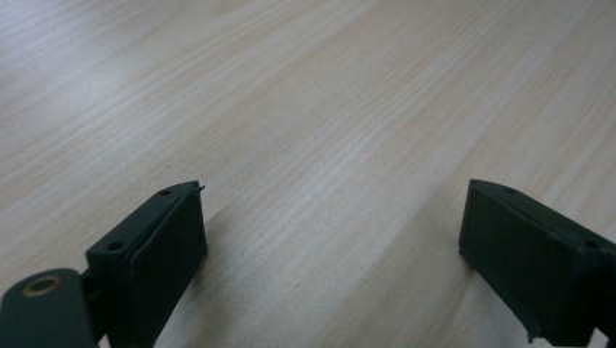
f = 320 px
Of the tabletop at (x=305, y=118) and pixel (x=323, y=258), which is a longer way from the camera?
The tabletop at (x=305, y=118)

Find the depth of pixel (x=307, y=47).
14.9 centimeters

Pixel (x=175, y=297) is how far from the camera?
7.2 centimeters

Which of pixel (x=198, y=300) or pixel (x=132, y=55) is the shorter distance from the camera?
Pixel (x=198, y=300)

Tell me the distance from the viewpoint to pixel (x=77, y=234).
10.3 centimeters

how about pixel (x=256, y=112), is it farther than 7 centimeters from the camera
Yes

